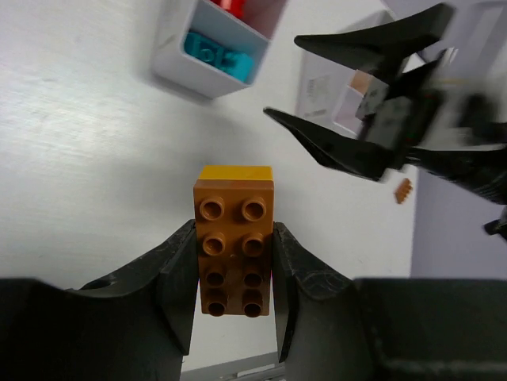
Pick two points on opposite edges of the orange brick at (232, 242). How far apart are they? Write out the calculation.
True size: about 6.9 cm
Edges: (231, 314), (234, 167)
Size in pixels = sqrt((234 - 231)^2 + (314 - 167)^2) = 147 px
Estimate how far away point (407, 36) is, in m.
0.199
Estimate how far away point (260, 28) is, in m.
0.353
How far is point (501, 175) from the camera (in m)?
0.223
